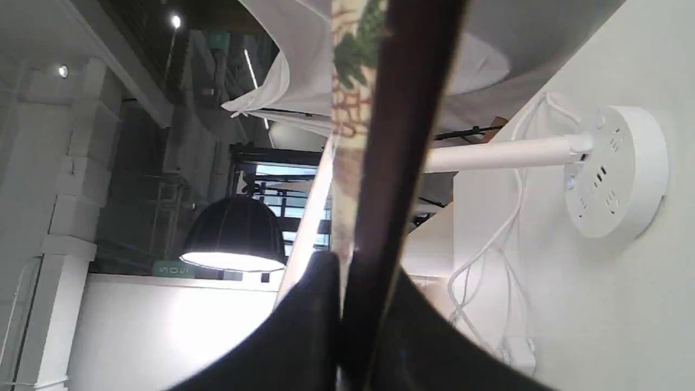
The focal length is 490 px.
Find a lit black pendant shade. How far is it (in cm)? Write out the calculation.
Pixel: (233, 234)
Edge pixels: (191, 228), (282, 238)
Size in pixels = sqrt((282 - 191)^2 + (238 - 228)^2) = 92 px
Actual size: about 66.2 cm
Depth = focal length * actual size / size in pixels = 490 * 66.2 / 92 = 352.6 cm
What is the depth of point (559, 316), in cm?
65.2
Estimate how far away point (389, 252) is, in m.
0.077
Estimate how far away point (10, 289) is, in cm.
366.4
